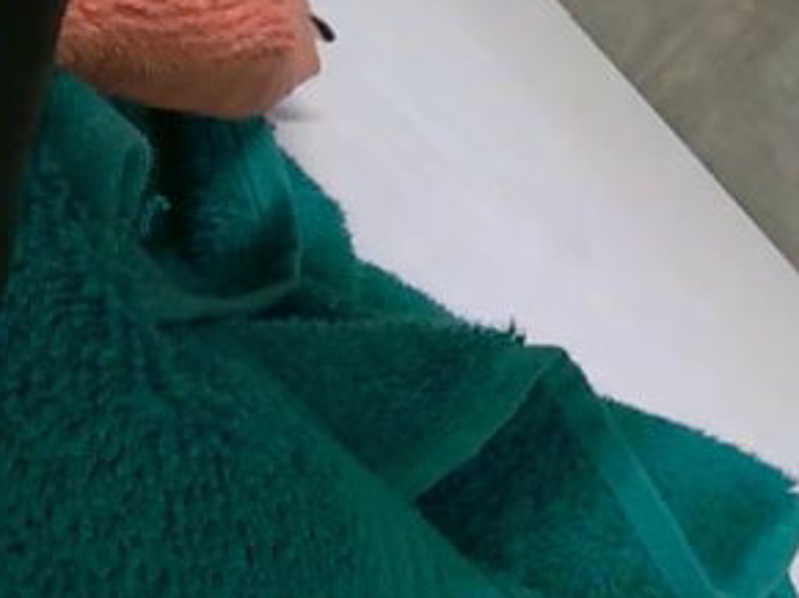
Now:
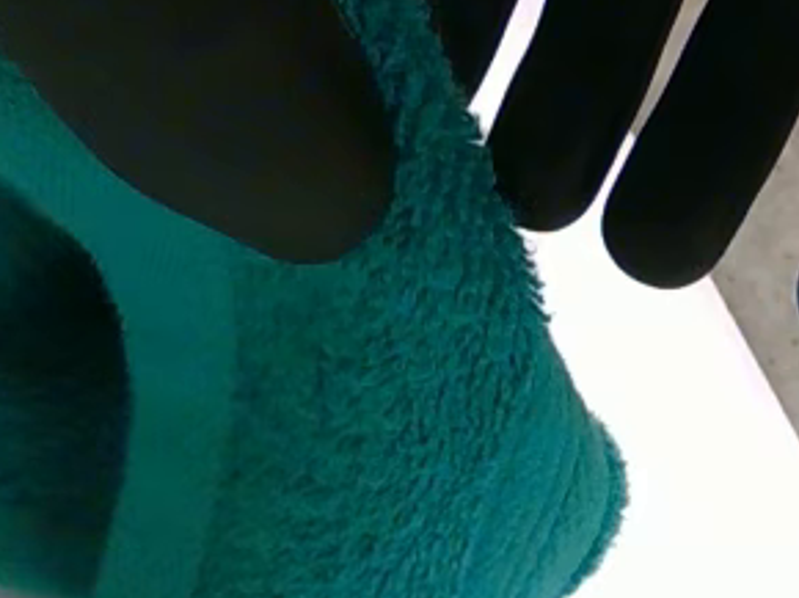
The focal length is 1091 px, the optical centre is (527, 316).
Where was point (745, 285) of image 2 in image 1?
out of view
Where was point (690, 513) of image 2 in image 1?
out of view
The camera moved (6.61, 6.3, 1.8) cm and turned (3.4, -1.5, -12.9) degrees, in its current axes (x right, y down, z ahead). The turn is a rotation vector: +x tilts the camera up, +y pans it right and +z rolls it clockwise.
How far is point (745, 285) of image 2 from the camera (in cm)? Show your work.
Same point in image 1: out of view, so can't triangulate
Estimated depth ~ 63.6 cm
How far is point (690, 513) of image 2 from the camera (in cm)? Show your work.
Same point in image 1: out of view, so can't triangulate
Estimated depth ~ 44.6 cm
